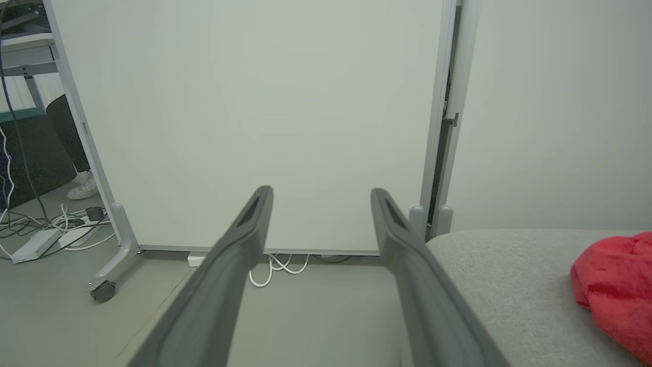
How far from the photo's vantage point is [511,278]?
12.03 inches

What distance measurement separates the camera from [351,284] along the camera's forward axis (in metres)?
0.776

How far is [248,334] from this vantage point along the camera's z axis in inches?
24.69

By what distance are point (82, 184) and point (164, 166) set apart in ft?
4.599

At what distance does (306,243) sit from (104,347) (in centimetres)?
58.6

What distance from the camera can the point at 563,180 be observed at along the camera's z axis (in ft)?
2.131

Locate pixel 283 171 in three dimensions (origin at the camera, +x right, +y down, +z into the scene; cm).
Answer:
(-11.2, -3.1, 71.0)

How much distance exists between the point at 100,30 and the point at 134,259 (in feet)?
2.484

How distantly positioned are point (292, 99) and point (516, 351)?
0.609 m

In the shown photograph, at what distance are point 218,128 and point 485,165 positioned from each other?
2.386 ft

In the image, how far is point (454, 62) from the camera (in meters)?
0.575

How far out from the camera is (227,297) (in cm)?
6.7

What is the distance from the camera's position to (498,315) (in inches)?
10.48

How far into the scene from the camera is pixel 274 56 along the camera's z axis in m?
0.596

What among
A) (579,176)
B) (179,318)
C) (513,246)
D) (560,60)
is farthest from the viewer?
(579,176)

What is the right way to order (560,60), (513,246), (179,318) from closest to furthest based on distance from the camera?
(179,318) < (513,246) < (560,60)

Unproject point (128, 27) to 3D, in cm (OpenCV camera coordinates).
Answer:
(-48.2, -38.4, 59.3)

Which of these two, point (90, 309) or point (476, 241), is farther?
point (90, 309)

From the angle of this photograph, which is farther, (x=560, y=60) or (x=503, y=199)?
(x=503, y=199)

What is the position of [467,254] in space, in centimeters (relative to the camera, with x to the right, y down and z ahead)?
(21.6, 10.8, 36.6)

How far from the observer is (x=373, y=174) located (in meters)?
0.694

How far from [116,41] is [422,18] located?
2.456ft
